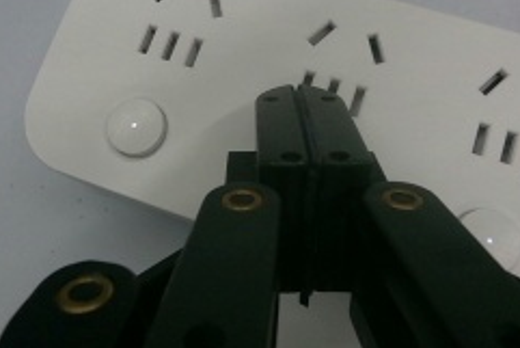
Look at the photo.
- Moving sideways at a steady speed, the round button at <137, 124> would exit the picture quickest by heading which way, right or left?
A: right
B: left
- B
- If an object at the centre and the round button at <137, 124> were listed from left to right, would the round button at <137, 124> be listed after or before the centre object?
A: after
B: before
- B
